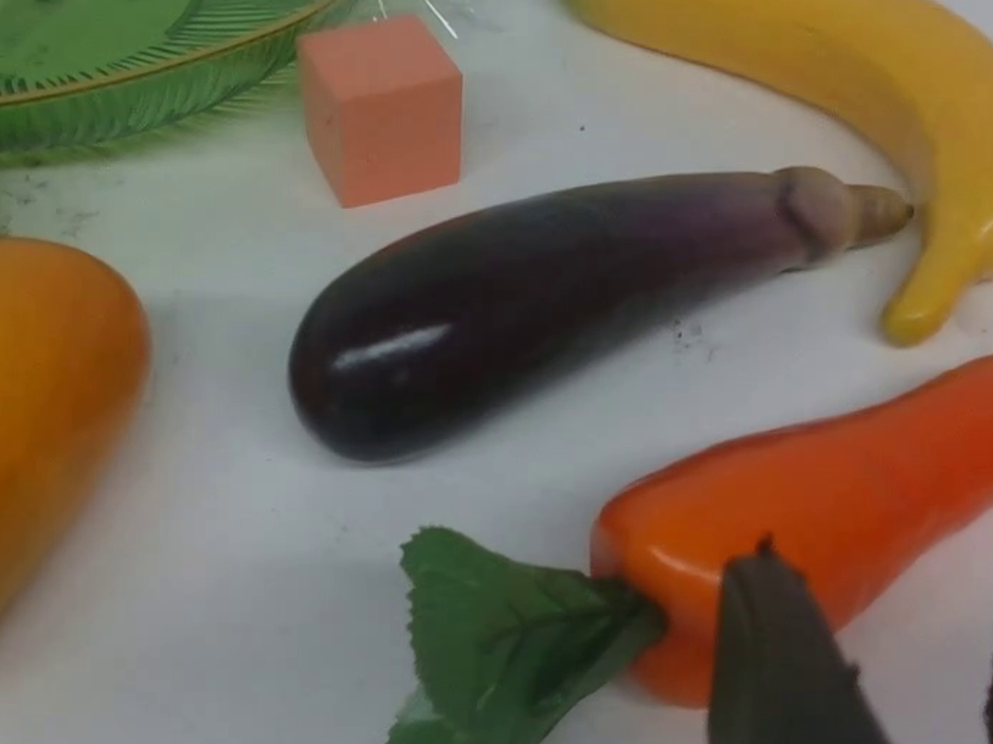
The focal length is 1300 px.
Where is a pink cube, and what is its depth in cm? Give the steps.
Pixel: (383, 79)
Endpoints: (369, 23), (401, 196)
Span in the image = √((401 - 369)² + (196 - 23)²) = 176 px
Real span ≈ 4.7 cm
Depth = focal length × real span / span in the image = 1300 × 4.7 / 176 = 34.7 cm
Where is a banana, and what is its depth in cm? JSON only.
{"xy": [766, 12], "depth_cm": 37.0}
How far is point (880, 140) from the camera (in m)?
0.354
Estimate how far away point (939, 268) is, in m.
0.306
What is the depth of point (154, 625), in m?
0.261
